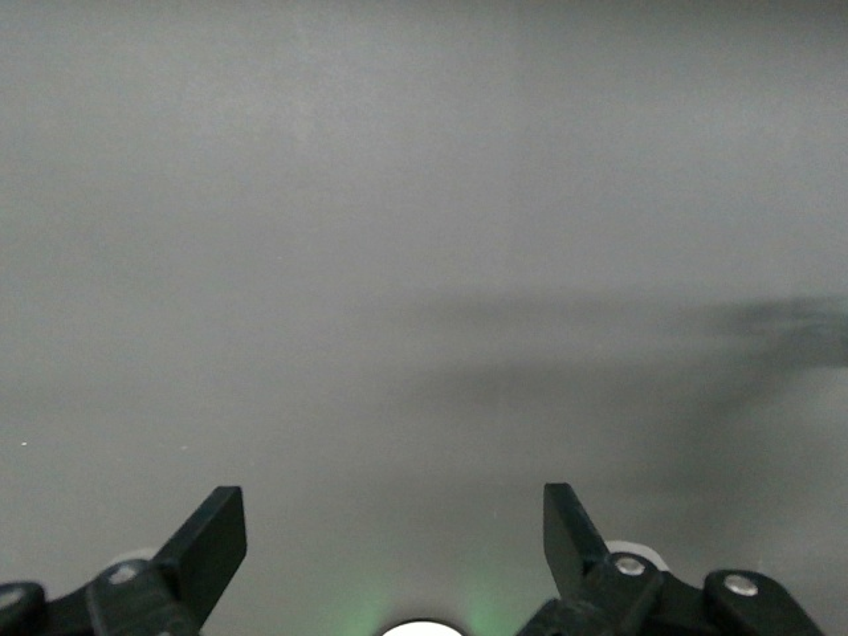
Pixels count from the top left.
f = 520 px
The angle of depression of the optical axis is 75°.
